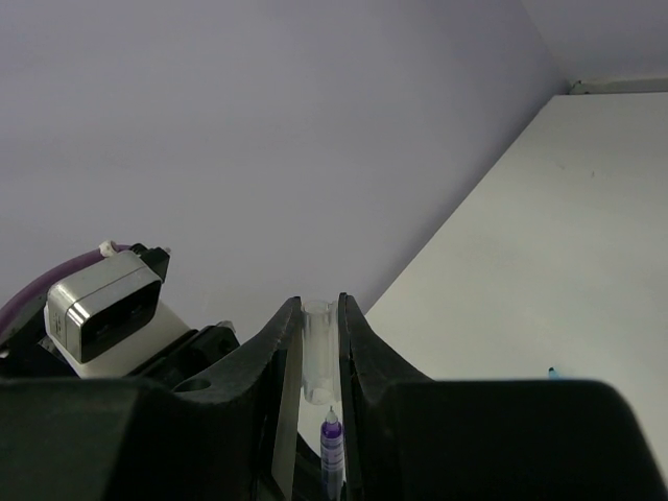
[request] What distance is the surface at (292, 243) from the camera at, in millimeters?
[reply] 648 mm
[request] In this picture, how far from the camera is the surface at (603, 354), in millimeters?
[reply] 382 mm
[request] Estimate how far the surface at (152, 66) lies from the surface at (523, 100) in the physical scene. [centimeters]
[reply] 56.6 cm
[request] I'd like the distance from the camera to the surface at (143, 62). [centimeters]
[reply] 51.2 cm
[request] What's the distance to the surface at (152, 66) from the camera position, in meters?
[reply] 0.517 m
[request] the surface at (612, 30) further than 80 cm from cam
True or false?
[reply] False
